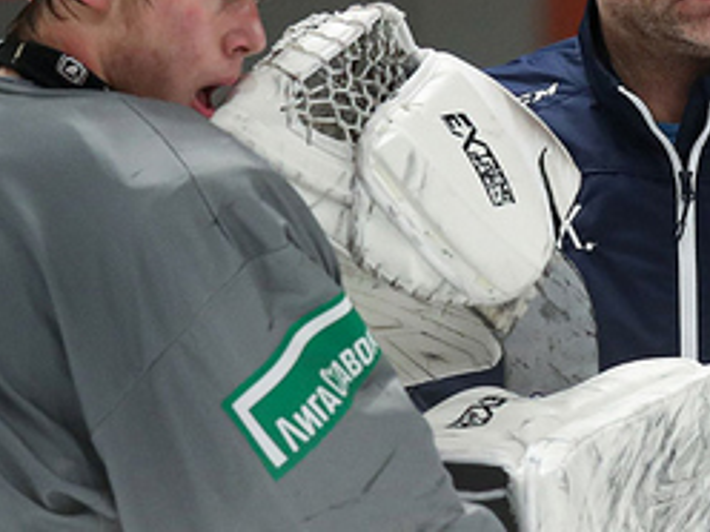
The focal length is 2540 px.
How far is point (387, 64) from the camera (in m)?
1.93
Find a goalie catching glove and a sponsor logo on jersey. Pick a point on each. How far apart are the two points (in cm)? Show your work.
Goalie catching glove: at (410, 181), depth: about 179.3 cm
Sponsor logo on jersey: at (304, 384), depth: about 166.4 cm
Offset across the image: about 14.6 cm
Depth offset = 179.3 - 166.4 = 12.9 cm
Total distance = sqrt(offset across the image^2 + depth offset^2) = sqrt(14.6^2 + 12.9^2) = 19.5 cm
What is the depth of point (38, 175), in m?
1.68
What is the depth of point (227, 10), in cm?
182.1
